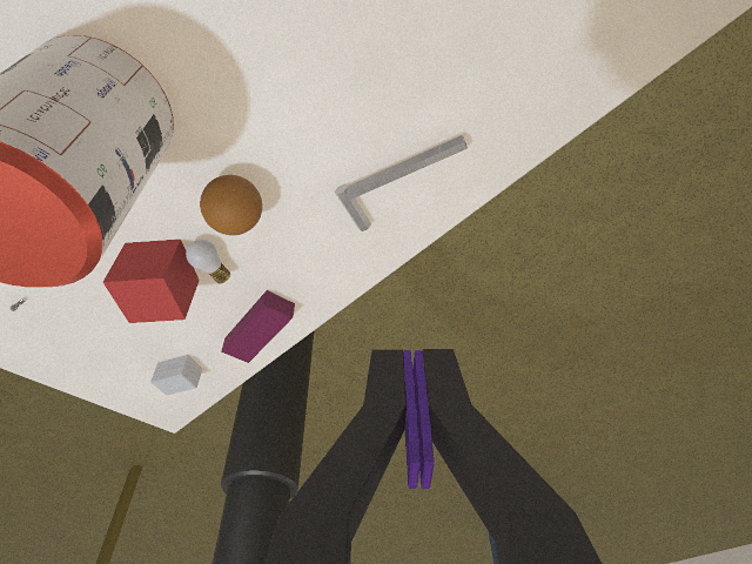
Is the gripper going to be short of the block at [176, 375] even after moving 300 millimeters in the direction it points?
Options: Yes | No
No
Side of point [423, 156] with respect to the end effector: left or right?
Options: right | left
right
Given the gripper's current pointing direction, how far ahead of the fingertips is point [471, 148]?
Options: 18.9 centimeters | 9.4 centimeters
18.9 centimeters
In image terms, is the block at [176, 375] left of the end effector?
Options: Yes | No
Yes
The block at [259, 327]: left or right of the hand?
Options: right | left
left
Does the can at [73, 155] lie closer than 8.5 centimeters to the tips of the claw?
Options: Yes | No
No
